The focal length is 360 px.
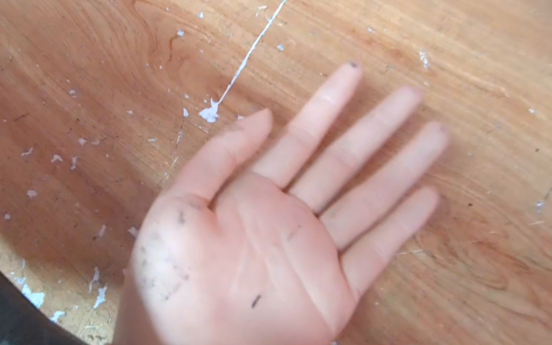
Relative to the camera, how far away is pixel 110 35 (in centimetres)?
21.8

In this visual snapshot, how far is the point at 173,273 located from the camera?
0.134 metres

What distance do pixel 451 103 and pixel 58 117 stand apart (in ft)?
0.742

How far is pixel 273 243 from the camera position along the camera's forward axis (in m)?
0.158

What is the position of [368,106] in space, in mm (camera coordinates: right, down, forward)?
(49, -34, 229)

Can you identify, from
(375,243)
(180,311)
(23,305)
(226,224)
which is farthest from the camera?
(375,243)

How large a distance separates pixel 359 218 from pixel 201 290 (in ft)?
0.274

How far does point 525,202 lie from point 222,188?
0.157 m

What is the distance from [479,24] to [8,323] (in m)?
0.288

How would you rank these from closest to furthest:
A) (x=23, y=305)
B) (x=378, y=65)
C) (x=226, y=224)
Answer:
1. (x=23, y=305)
2. (x=226, y=224)
3. (x=378, y=65)

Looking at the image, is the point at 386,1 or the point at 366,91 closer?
the point at 366,91

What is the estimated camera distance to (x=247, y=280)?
148mm

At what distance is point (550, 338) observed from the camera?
196 millimetres

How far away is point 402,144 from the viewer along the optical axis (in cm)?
22.2

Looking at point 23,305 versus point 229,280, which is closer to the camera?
point 23,305

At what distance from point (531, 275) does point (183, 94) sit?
0.636 ft

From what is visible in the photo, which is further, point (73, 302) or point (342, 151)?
point (342, 151)

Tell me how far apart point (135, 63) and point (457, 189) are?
0.627 ft

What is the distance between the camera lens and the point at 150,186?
0.609 feet

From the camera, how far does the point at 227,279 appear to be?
0.144 m

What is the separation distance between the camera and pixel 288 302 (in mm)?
154

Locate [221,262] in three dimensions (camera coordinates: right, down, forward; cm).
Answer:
(-2.3, 3.4, 14.4)

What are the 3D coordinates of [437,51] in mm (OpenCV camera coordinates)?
(90, -66, 252)
